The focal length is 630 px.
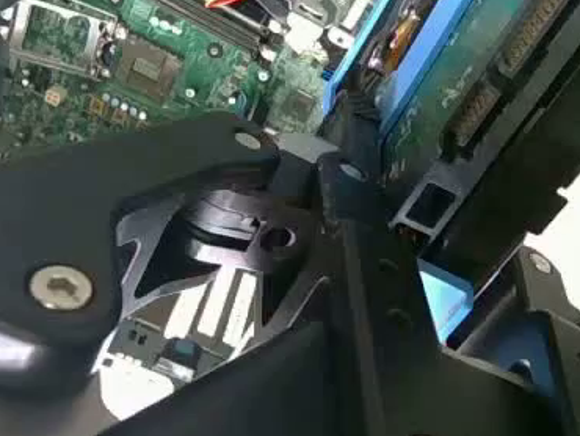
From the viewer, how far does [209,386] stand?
6.9 centimetres

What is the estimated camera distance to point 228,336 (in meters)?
0.49

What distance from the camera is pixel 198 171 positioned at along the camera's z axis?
0.316 feet

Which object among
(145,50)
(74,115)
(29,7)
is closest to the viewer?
(29,7)

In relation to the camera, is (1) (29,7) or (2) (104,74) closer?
(1) (29,7)

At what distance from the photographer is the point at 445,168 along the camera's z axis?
12.4 centimetres

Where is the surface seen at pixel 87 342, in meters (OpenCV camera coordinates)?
(-0.021, 0.013, 0.067)

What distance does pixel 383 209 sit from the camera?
117mm

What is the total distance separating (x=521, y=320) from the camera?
0.10 metres

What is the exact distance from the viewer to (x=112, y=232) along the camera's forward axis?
80 mm

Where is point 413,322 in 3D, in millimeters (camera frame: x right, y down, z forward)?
(16, 14, 81)

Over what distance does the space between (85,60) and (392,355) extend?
0.44 meters

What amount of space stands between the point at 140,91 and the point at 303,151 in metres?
0.37

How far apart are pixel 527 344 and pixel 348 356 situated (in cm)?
3.9

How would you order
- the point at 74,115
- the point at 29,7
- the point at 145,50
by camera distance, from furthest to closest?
the point at 74,115, the point at 145,50, the point at 29,7

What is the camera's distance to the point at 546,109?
11.6 centimetres

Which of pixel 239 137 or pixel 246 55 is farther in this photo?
pixel 246 55

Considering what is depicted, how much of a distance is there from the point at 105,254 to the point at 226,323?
43.2 cm

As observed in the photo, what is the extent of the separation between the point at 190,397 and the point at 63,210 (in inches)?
1.14

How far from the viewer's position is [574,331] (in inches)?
3.67

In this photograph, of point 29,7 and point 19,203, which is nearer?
point 19,203

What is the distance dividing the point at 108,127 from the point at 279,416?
1.524 ft

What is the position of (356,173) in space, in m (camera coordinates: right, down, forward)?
(0.013, -0.009, 0.124)
